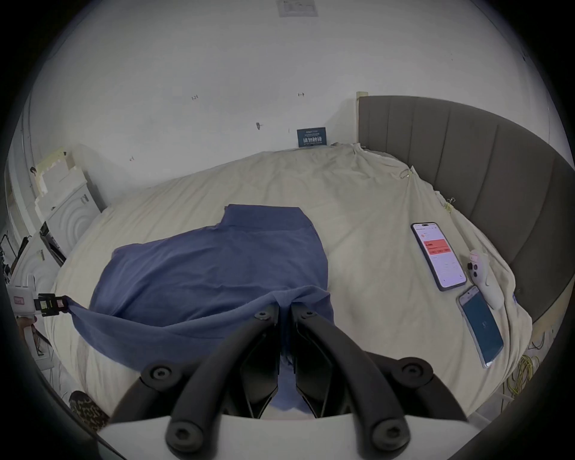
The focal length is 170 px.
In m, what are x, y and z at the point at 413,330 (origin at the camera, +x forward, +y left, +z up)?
(0.173, -0.181, -0.143)

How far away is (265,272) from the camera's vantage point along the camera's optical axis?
0.288 metres

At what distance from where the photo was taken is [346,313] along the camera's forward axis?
0.715 ft

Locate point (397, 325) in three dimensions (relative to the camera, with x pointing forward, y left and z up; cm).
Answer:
(18.6, -15.7, -13.5)

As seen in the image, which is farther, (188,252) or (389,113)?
(389,113)

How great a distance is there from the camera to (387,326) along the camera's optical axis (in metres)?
0.189

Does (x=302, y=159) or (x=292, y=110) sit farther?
(x=292, y=110)

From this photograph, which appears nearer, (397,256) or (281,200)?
(397,256)

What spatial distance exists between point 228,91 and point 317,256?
39.21 inches

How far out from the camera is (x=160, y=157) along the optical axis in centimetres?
87.1

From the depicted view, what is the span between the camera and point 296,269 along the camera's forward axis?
279 mm

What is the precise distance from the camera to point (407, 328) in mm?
178

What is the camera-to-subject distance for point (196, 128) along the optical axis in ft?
2.660

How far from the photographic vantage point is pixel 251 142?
92.1cm

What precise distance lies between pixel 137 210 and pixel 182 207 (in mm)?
373

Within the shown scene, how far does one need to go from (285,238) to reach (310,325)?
0.879ft

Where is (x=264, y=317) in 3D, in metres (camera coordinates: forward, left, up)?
(0.083, 0.012, -0.047)

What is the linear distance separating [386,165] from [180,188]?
2.970ft

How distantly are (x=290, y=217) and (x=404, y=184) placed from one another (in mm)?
368

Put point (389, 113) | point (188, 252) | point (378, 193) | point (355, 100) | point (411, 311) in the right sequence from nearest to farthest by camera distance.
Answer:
1. point (411, 311)
2. point (188, 252)
3. point (378, 193)
4. point (389, 113)
5. point (355, 100)

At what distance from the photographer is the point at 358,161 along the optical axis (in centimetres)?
59.9

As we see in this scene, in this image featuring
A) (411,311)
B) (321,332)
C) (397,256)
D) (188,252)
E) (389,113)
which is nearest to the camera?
(321,332)

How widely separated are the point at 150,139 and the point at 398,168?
138.6cm
